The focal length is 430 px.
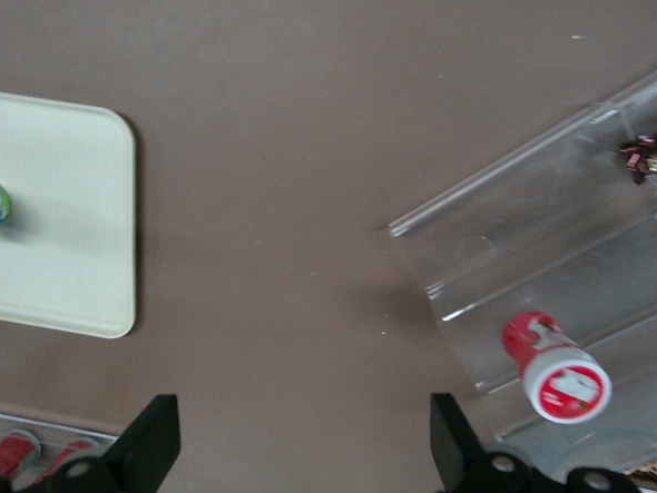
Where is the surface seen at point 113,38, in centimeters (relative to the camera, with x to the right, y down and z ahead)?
(-21.4, -20.7, 42.6)

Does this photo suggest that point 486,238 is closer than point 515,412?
Yes

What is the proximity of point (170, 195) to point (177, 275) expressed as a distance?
0.09 metres

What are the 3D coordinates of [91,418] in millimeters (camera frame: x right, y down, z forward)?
(-316, 231, 569)

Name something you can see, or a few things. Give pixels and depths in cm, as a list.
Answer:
- red-labelled gum bottle [553, 366]: 29.6 cm
- tray [72, 260]: 50.1 cm

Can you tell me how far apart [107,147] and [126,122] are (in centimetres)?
3.5

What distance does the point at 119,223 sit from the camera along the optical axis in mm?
480

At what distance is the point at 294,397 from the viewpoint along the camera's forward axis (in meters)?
0.53

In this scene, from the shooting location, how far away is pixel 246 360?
51.9 cm

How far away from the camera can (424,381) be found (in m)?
0.50

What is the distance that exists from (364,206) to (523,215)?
163 millimetres

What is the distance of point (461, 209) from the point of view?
1.447 ft

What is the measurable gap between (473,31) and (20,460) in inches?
28.69

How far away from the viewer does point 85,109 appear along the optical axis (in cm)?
44.7

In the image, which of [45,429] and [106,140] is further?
[45,429]

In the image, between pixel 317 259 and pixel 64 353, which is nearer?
pixel 317 259

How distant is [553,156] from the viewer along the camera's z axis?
0.42 m

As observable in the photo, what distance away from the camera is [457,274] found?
1.513 ft
